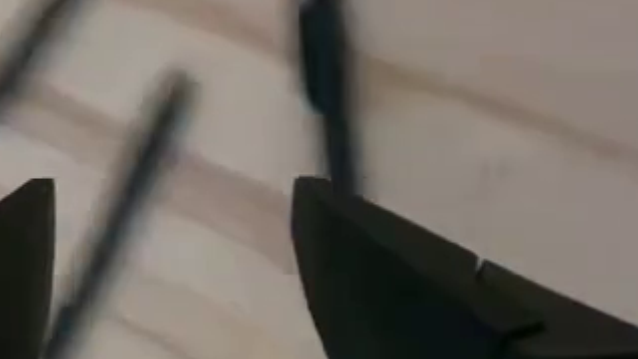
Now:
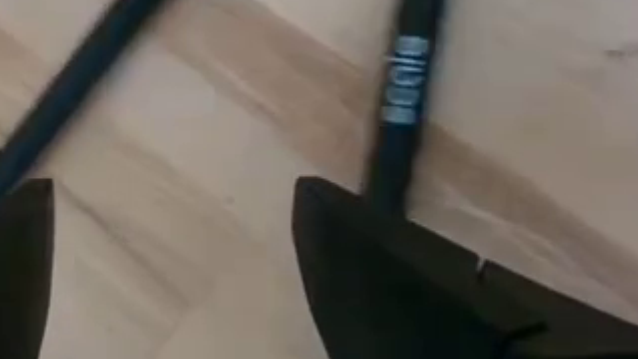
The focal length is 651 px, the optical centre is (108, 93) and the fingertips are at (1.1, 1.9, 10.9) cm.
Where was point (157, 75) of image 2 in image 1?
[164, 226]
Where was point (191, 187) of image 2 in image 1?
[209, 302]
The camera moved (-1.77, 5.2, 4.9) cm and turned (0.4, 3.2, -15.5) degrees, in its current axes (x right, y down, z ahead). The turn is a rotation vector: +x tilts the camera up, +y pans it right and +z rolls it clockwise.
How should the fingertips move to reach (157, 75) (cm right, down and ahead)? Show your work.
Same point in image 1: (164, 226)
Lens distortion: small
With the camera's turn undone = (164, 226) rotated by (-0.4, -3.2, 15.5) degrees = (90, 236)
Shift in y = 236 - 75 = 161 px
Pixels from centre = 236 - 93 = 143 px
Depth = (focal length · move down - pixels from centre · move ahead) / shift = (651 · 5.2 - 143 · 4.9) / 161 = (3385.2 - 700.7) / 161 = 2684.5 / 161 = 16.7 cm
Right of the camera = (x - centre x) · depth / focal length = (157 - 108) · 16.7 / 651 = 1.3 cm
Down from the camera = (y - centre y) · depth / focal length = (75 - 93) · 16.7 / 651 = -0.5 cm
From the fingertips = (right, down, depth) - fingertips = (1.3, -0.5, 16.7) - (1.1, 1.9, 10.9) = (0.2, -2.4, 5.8) cm
If I closed now, would that point be between the fingertips? no
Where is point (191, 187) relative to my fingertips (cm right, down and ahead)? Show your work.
Same point in image 1: (209, 302)
Lens distortion: small
With the camera's turn undone = (209, 302) rotated by (-0.4, -3.2, 15.5) degrees = (113, 320)
Shift in y = 320 - 187 = 133 px
Pixels from centre = 320 - 93 = 227 px
Depth = (focal length · move down - pixels from centre · move ahead) / shift = (651 · 5.2 - 227 · 4.9) / 133 = (3385.2 - 1112.3) / 133 = 2272.9 / 133 = 17.1 cm
Right of the camera = (x - centre x) · depth / focal length = (191 - 108) · 17.1 / 651 = 2.2 cm
Down from the camera = (y - centre y) · depth / focal length = (187 - 93) · 17.1 / 651 = 2.5 cm
From the fingertips = (right, down, depth) - fingertips = (2.2, 2.5, 17.1) - (1.1, 1.9, 10.9) = (1.1, 0.6, 6.2) cm
If I closed now, would that point be between the fingertips? no
